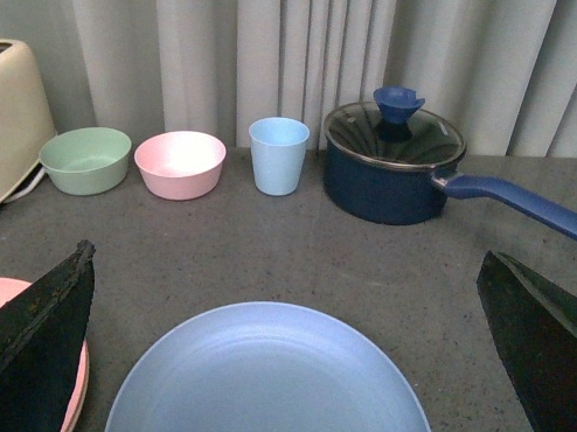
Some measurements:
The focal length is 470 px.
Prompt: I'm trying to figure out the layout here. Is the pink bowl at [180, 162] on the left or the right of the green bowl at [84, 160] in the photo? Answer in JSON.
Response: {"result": "right"}

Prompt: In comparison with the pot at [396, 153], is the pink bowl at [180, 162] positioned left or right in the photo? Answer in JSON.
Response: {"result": "left"}

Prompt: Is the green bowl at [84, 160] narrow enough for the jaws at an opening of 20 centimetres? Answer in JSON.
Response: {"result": true}

